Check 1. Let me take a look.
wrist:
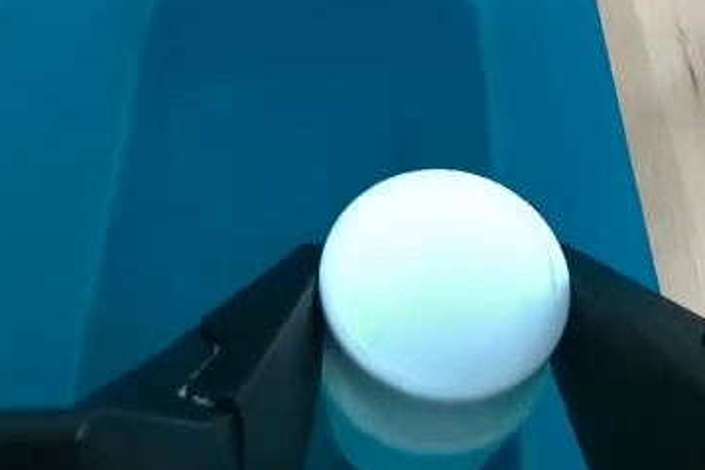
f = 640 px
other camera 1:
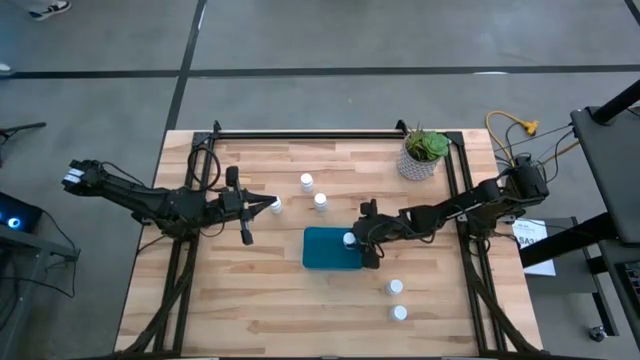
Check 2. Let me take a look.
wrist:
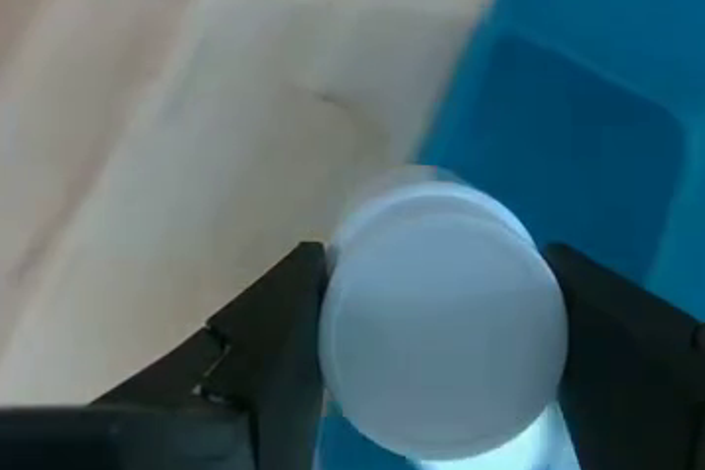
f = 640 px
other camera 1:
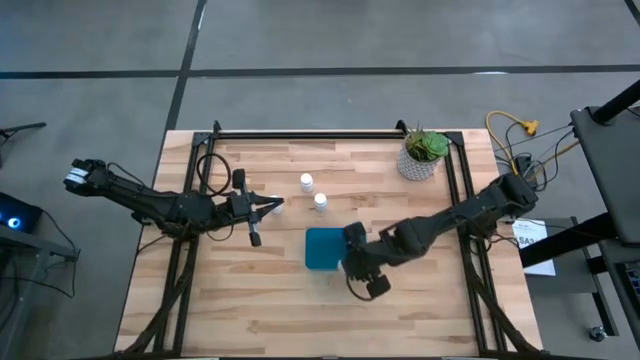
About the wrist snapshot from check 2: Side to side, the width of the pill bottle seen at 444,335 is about 32 millimetres.
